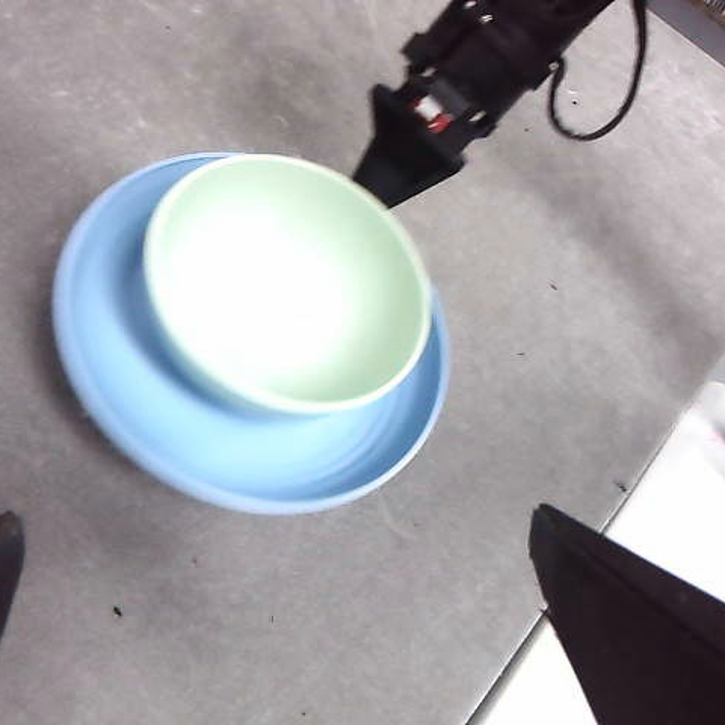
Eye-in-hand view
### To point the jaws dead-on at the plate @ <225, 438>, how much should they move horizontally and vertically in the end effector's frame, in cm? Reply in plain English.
To center the plate @ <225, 438> on the tool axis, the gripper moves 2.7cm left and 8.0cm down.

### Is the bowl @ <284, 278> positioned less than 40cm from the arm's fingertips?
yes

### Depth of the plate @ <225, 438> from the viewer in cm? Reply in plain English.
From where the picture was taken, the plate @ <225, 438> is about 33.3cm away.

